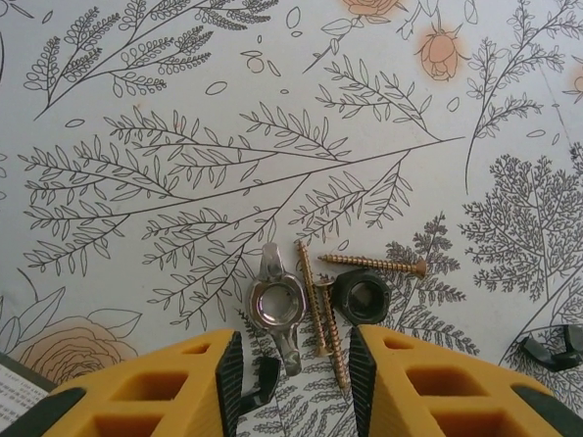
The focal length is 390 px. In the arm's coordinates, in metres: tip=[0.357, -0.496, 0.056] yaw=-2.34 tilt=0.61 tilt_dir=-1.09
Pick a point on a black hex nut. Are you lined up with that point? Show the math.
Black hex nut: at (364, 297)
Where the gripper would land if it went straight down: (275, 323)
Gap right in the picture ≈ 0.034 m
Gap up in the picture ≈ 0.007 m
Picture right, in the arm's axes = (cos(yaw), sin(yaw)) = (cos(-2.34), sin(-2.34)) = (-0.696, -0.718)
Picture up, in the arm's axes = (-sin(yaw), cos(yaw)) = (0.718, -0.696)
Move = gap right × picture right + gap up × picture up = 0.034 × (-0.696, -0.718) + 0.007 × (0.718, -0.696) = (-0.019, -0.029) m
Goal = tip + move = (0.357, -0.496) + (-0.019, -0.029) = (0.338, -0.525) m
Length of the move = √((-0.019)² + (-0.029)²) = 0.035 m
Lined up (within 0.02 m)? 0.035 ≥ 0.02, so no
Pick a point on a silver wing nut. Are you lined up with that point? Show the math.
Silver wing nut: at (271, 303)
Where the gripper would land if it went straight down: (275, 323)
Gap right in the picture ≈ 0.000 m
Gap up in the picture ≈ 0.006 m
Picture right, in the arm's axes = (cos(yaw), sin(yaw)) = (cos(-2.34), sin(-2.34)) = (-0.696, -0.718)
Picture up, in the arm's axes = (-sin(yaw), cos(yaw)) = (0.718, -0.696)
Move = gap right × picture right + gap up × picture up = 0.000 × (-0.696, -0.718) + 0.006 × (0.718, -0.696) = (0.004, -0.004) m
Goal = tip + move = (0.357, -0.496) + (0.004, -0.004) = (0.361, -0.500) m
Length of the move = √(0.004² + (-0.004)²) = 0.006 m
Lined up (within 0.02 m)? 0.006 < 0.02, so yes
